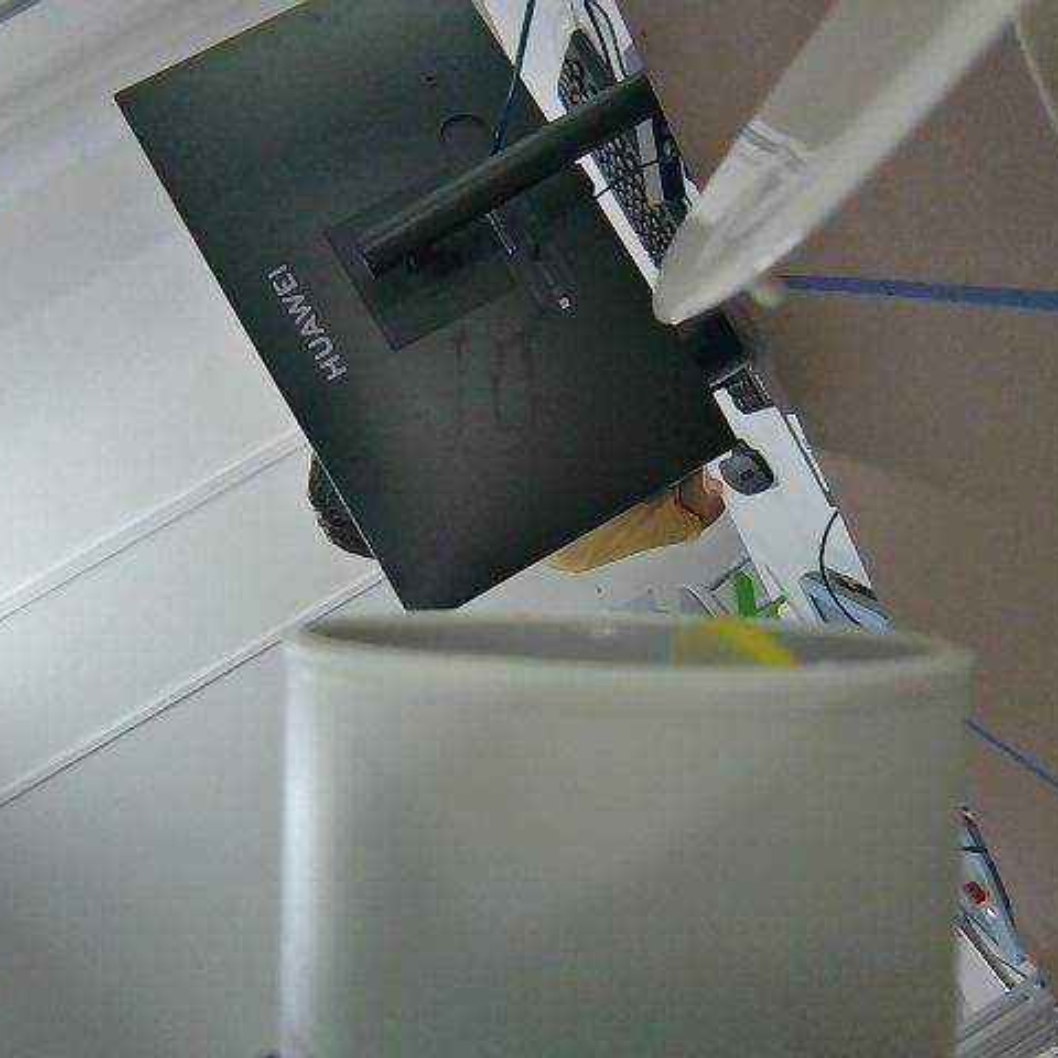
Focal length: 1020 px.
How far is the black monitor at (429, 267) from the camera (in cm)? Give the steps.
Physical size ≈ 31.5 cm
Opposite edges: (264, 363), (586, 178)
Apparent size = √((586 - 264)² + (363 - 178)²) = 371 px
Distance = focal length × physical size / apparent size = 1020 × 31.5 / 371 = 86.6 cm
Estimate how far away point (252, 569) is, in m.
2.689
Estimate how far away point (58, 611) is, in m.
2.617
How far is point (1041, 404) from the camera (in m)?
0.500
